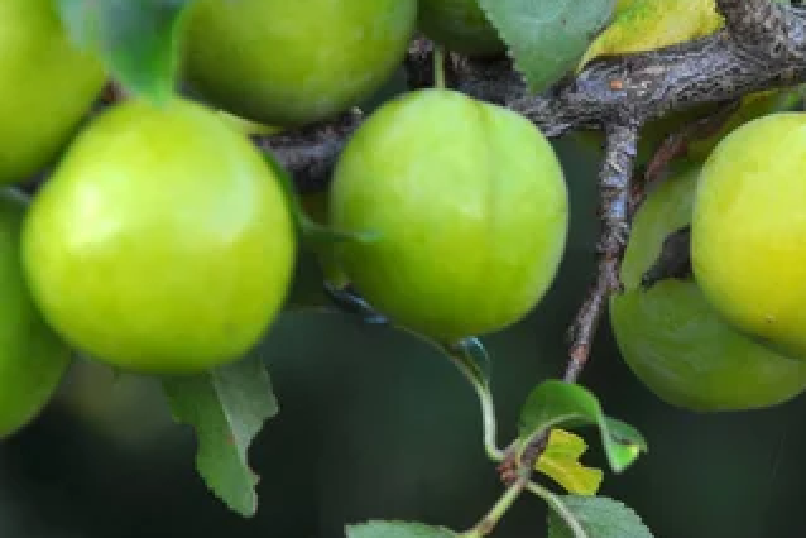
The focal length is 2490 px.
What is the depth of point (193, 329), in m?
0.278
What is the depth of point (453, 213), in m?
0.294
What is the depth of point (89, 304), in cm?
27.4
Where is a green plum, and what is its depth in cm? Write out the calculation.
Position in the image: (160, 241)
Opposite edges: (145, 102), (173, 372)
Size in pixels = sqrt((173 - 145)^2 + (372 - 102)^2) = 271 px
Actual size ≈ 3.0 cm
Distance = focal length * actual size / size in pixels = 2490 * 3.0 / 271 = 27.6 cm
